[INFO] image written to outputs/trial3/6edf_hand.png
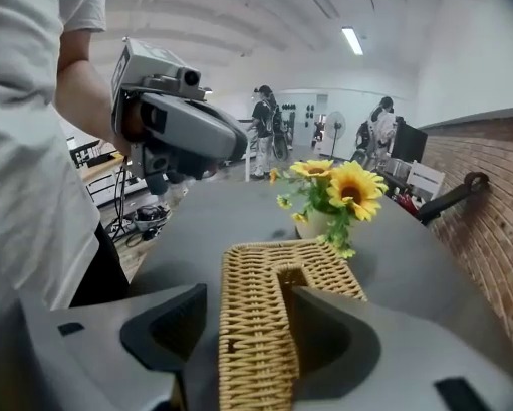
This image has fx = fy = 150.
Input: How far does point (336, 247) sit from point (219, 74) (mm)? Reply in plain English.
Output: In the real scene, point (219, 74) and point (336, 247) are separated by 5747 mm, point to point.
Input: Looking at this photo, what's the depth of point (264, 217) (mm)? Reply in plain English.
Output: The distance between the camera and point (264, 217) comes out to 392 mm.
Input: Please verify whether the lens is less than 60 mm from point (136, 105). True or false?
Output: false
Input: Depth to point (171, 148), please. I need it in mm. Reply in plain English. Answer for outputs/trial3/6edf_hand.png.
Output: Along the camera's viewing axis, point (171, 148) is 161 mm out.
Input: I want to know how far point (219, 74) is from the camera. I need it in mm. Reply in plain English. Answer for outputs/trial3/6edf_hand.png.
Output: From the lens, point (219, 74) is about 3895 mm away.
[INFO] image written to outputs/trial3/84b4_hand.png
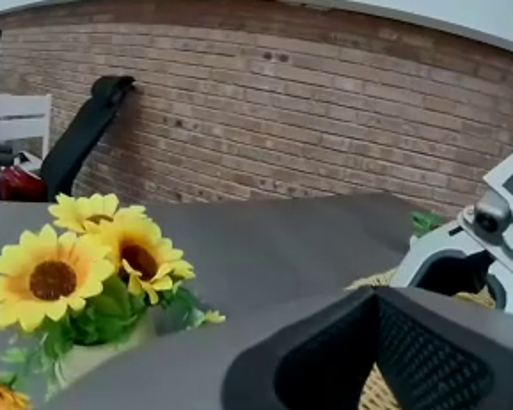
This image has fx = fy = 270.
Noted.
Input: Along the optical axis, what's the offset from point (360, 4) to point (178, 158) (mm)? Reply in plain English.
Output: The difference in camera distance, point (178, 158) minus point (360, 4), is 658 mm.
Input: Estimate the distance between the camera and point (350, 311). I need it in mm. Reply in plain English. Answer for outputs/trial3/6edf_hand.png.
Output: Seen from the camera, point (350, 311) lies at a depth of 52 mm.
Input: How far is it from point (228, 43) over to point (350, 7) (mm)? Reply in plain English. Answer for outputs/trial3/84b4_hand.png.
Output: As the crow flies, point (228, 43) to point (350, 7) is 558 mm.
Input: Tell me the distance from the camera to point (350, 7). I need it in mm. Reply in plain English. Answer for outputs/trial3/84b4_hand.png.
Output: The z-distance from the camera to point (350, 7) is 768 mm.
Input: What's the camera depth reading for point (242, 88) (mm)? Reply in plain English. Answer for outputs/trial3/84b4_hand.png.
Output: From where the picture was taken, point (242, 88) is about 1123 mm away.
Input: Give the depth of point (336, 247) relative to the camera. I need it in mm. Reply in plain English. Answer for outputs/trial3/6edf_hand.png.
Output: Measured from the camera, point (336, 247) is 227 mm away.
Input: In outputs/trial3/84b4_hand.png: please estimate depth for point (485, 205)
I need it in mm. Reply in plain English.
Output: From the lens, point (485, 205) is about 141 mm away.
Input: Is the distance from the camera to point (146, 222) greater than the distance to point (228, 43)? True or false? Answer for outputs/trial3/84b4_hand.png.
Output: false
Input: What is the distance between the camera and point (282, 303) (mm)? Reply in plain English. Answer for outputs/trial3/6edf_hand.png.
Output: The camera is separated from point (282, 303) by 114 mm.
